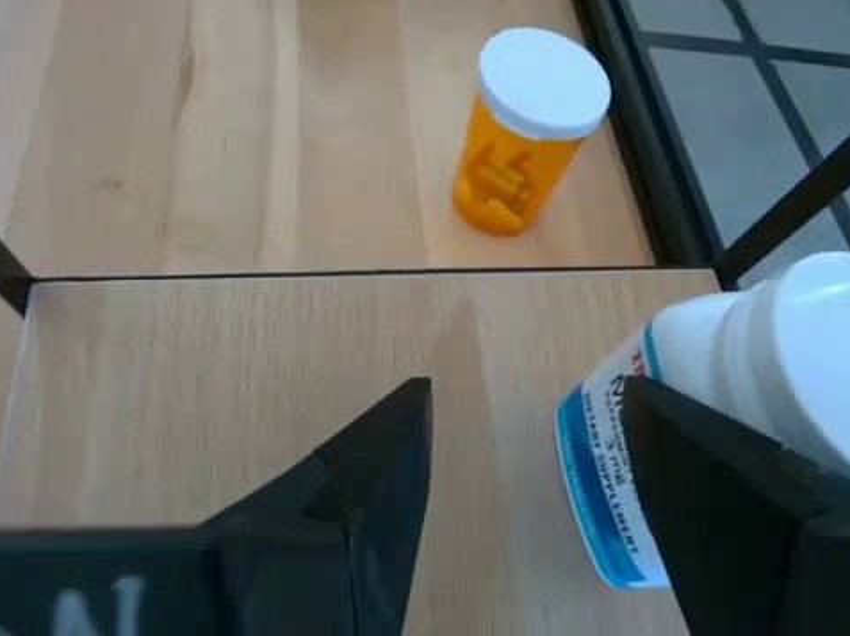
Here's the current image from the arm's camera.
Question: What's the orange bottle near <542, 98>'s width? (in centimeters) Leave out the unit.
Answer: 3.7

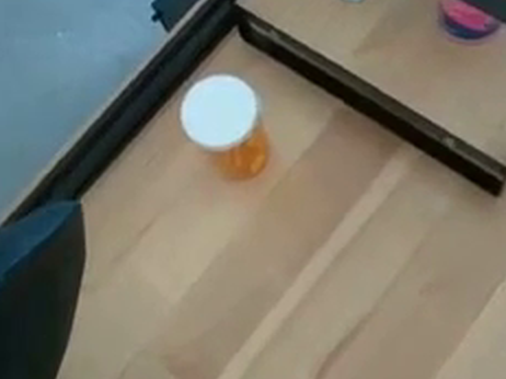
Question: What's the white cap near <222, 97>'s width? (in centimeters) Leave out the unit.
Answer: 4.3

